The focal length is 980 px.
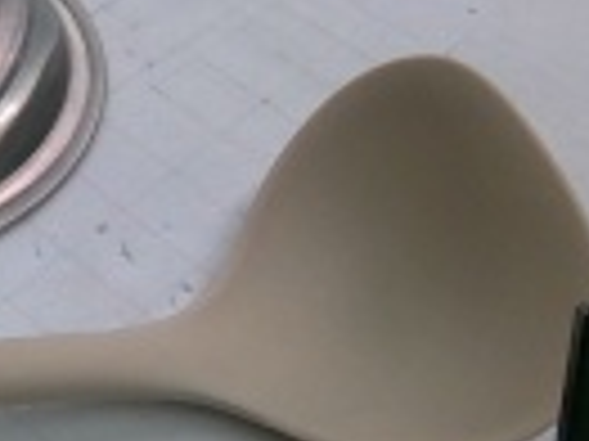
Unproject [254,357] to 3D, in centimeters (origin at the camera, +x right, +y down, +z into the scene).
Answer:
(-0.9, 2.9, 20.6)

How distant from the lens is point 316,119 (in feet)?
0.714

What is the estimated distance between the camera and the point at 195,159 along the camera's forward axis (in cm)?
25.4

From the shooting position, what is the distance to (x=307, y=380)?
0.207 metres

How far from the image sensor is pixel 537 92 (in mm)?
310

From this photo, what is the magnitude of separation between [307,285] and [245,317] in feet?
0.051

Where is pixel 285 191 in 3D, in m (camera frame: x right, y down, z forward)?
(-0.003, -0.006, 0.218)

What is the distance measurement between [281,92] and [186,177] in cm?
4.6

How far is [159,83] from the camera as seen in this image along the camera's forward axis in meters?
0.270

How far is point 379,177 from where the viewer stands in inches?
8.50

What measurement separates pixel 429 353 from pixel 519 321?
2.1 cm

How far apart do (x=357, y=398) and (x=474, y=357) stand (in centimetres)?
2.5

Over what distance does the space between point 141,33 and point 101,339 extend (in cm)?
11.6

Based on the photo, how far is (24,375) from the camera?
0.603ft

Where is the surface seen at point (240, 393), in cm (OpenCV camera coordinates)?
(-1.1, 3.6, 19.9)

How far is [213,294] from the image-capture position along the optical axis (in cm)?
21.3

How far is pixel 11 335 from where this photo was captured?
0.203 meters
